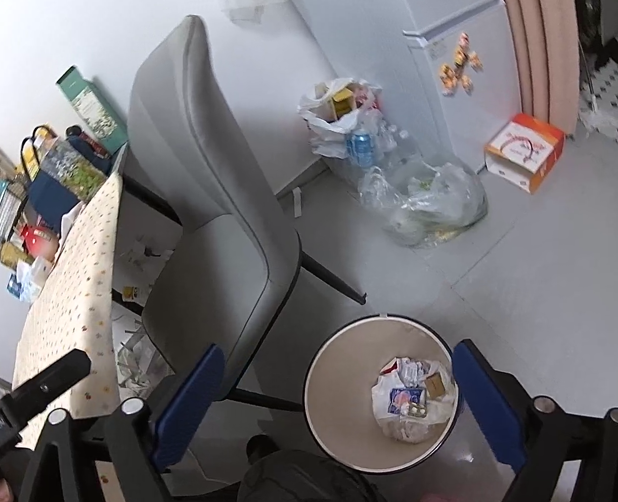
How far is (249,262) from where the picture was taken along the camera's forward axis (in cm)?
62.9

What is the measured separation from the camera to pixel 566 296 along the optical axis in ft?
1.982

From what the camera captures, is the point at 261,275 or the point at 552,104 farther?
the point at 552,104

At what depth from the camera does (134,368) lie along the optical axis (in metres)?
1.286

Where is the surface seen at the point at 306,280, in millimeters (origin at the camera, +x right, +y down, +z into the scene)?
(-10, 105, 1094)

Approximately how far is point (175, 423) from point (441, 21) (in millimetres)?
848

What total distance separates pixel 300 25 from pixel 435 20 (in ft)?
1.856

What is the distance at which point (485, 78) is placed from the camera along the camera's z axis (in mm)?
690

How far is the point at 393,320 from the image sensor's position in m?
0.426

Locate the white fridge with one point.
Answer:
(464, 42)

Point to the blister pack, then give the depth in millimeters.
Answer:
[416,409], 514 millimeters

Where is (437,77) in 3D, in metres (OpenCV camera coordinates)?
(0.315, -0.446, 0.632)

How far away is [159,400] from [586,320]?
0.918 meters

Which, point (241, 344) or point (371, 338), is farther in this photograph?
point (241, 344)

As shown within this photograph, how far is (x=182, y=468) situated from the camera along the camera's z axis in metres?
0.941

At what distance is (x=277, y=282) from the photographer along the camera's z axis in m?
0.582

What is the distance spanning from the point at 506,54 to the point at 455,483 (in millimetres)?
1261

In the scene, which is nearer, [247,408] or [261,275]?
[261,275]

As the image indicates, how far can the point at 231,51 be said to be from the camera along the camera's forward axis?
87.1 cm
